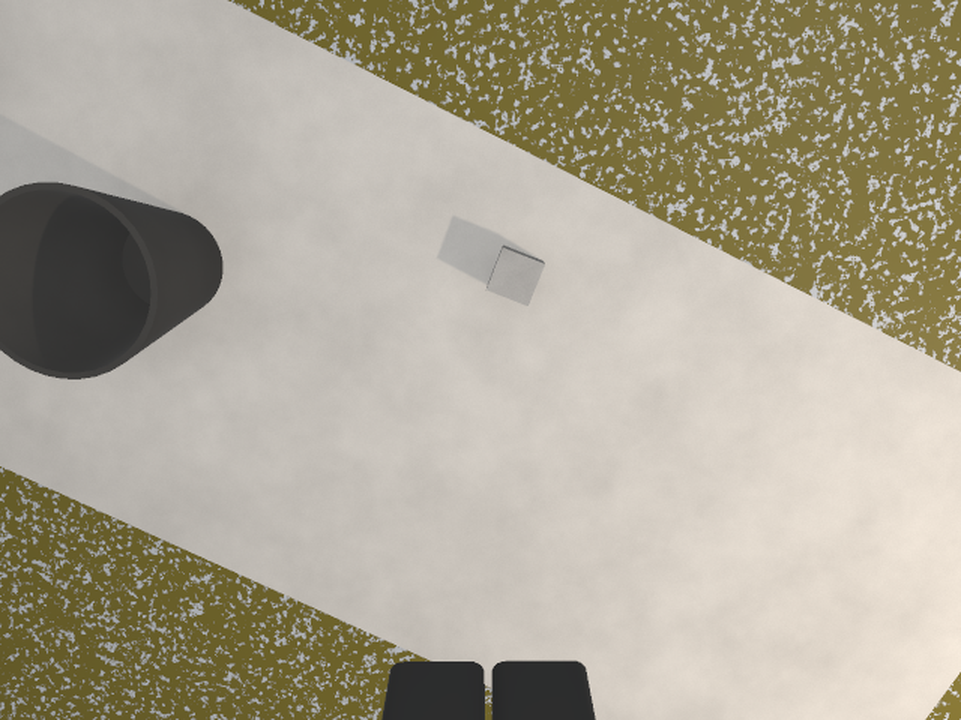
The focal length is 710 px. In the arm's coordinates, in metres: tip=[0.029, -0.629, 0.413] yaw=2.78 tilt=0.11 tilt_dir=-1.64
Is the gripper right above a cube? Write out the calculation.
Cube: at (515, 275)
Where the gripper would land: (502, 316)
Gap right in the image ≈ 0.008 m
Gap up in the image ≈ 0.025 m
Image right, in the arm's axes = (cos(yaw), sin(yaw)) = (cos(2.78), sin(2.78)) = (-0.935, 0.354)
Image up, in the arm's axes = (-sin(yaw), cos(yaw)) = (-0.354, -0.935)
Move = gap right * image right + gap up * image up = 0.008 * (-0.935, 0.354) + 0.025 * (-0.354, -0.935) = (-0.016, -0.021) m
New position = tip + move = (0.029, -0.629) + (-0.016, -0.021) = (0.013, -0.650) m
Length of the move = sqrt((-0.016)^2 + (-0.021)^2) = 0.026 m
Lined up (within 0.02 m)? 0.026 >= 0.02, so no
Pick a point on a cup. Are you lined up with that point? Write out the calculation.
Cup: at (95, 276)
Where the gripper would land: (502, 316)
Gap right in the image ≈ -0.216 m
Gap up in the image ≈ 0.026 m
Image right, in the arm's axes = (cos(yaw), sin(yaw)) = (cos(2.78), sin(2.78)) = (-0.935, 0.354)
Image up, in the arm's axes = (-sin(yaw), cos(yaw)) = (-0.354, -0.935)
Move = gap right * image right + gap up * image up = -0.216 * (-0.935, 0.354) + 0.026 * (-0.354, -0.935) = (0.193, -0.101) m
New position = tip + move = (0.029, -0.629) + (0.193, -0.101) = (0.222, -0.730) m
Length of the move = sqrt(0.193^2 + (-0.101)^2) = 0.218 m
Lined up (within 0.02 m)? 0.218 >= 0.02, so no
